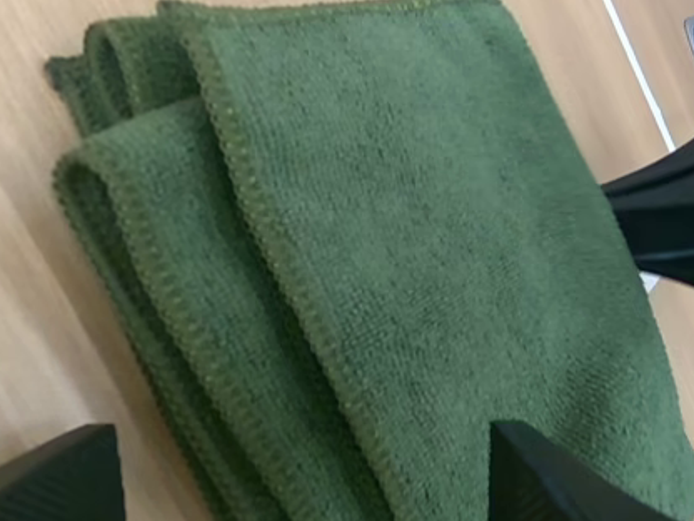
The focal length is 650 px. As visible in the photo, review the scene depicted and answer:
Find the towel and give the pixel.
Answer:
[394, 259]

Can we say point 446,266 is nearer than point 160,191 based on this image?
No

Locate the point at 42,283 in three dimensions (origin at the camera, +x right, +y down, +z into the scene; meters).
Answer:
(-0.060, 0.005, 0.130)

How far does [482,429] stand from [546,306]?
0.168 ft

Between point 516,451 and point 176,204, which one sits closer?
point 516,451

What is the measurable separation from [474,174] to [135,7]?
10.0cm

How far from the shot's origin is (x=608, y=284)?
0.221 meters

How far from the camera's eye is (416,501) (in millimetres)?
139

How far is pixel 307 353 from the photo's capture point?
13.8cm

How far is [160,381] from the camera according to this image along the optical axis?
132 millimetres

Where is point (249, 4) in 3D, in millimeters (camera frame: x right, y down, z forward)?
(-28, -73, 189)

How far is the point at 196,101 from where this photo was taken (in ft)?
0.452

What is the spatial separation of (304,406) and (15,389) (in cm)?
5.5

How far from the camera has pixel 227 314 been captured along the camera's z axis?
0.128 meters

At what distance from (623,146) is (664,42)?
0.155 meters

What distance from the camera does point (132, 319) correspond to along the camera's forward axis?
13.1 centimetres

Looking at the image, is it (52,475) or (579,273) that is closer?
(52,475)

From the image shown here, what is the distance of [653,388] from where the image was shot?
21.5 centimetres
